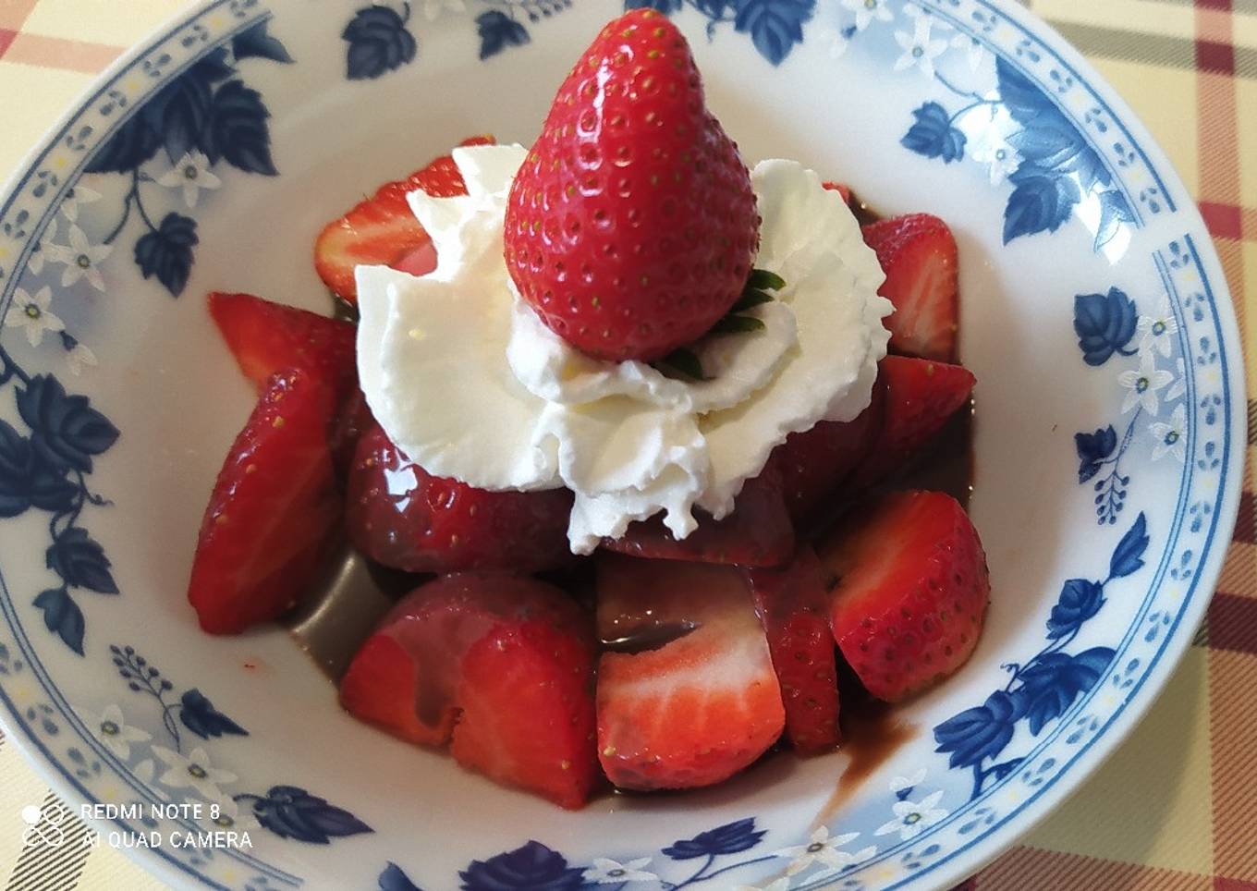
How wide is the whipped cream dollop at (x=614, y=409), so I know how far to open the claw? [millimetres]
Maybe 76 millimetres.
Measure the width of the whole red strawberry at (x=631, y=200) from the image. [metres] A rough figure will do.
I'd put it at 0.03 metres.
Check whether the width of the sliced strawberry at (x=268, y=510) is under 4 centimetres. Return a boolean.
true
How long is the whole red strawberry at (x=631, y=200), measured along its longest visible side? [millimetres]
It measures roughly 46 millimetres.
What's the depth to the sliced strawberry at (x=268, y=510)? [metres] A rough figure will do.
0.23 metres, roughly.
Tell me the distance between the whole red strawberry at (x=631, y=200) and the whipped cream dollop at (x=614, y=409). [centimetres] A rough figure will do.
approx 3 centimetres
